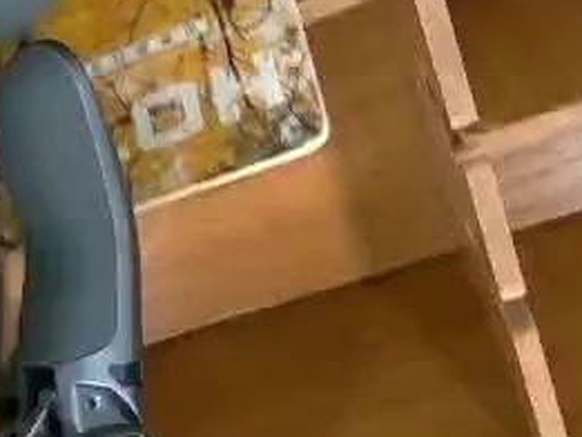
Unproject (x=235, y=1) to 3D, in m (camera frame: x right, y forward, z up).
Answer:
(-0.008, 0.128, 0.028)

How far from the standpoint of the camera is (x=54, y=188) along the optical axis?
0.392 ft

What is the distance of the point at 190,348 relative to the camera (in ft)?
0.69

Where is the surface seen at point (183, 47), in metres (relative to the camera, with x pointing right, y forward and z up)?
(-0.014, 0.128, 0.022)

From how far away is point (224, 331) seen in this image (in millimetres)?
211

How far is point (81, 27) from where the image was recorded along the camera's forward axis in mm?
132

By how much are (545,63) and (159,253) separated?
0.296ft

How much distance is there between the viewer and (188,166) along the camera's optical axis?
0.12 metres

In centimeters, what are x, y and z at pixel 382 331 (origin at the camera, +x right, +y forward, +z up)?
(1.6, 19.3, -2.2)

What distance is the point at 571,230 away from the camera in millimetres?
193

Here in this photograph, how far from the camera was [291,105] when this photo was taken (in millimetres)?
122

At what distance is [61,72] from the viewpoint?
0.12 meters

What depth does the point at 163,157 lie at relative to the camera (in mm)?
124
